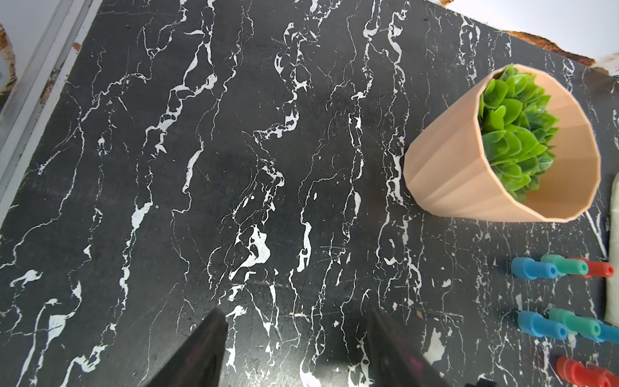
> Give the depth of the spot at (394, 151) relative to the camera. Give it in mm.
315mm
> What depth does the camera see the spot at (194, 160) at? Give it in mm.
250mm
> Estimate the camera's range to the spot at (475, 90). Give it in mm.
209mm
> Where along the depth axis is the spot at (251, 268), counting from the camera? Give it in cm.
24.6cm
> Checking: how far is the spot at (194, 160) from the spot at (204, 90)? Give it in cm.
8.1cm
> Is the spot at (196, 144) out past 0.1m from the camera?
yes
